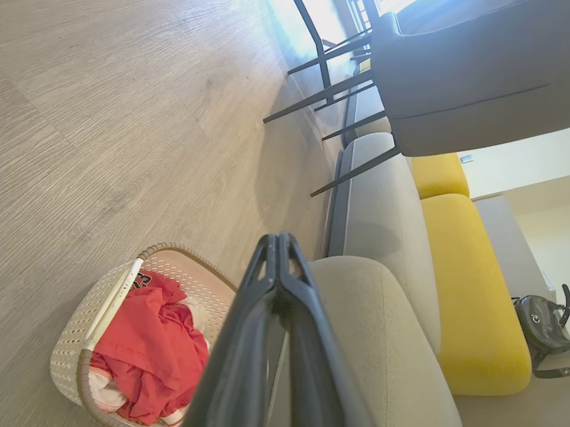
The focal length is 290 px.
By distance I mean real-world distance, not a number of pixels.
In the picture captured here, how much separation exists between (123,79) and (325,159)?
1.09 m

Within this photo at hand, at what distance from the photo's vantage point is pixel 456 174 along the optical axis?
2111 millimetres

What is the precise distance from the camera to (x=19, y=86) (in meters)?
0.43

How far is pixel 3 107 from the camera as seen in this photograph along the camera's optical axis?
401 millimetres

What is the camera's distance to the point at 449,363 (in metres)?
1.31

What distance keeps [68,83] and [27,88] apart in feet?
0.25

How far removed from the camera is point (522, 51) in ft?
2.29

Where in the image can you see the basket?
[78, 331]

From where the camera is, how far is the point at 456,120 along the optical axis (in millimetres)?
890

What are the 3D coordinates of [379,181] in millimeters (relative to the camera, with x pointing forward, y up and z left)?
(1375, 153, -447)

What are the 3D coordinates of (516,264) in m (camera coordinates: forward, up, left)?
(1.825, -0.329, -1.478)

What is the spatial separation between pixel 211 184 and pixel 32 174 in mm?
388

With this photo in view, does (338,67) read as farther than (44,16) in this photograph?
Yes

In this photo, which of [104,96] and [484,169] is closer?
[104,96]

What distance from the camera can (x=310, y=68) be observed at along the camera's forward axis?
5.501ft

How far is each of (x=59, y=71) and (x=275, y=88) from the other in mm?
870

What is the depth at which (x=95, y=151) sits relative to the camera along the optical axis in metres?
0.52

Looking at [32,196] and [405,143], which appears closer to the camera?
[32,196]
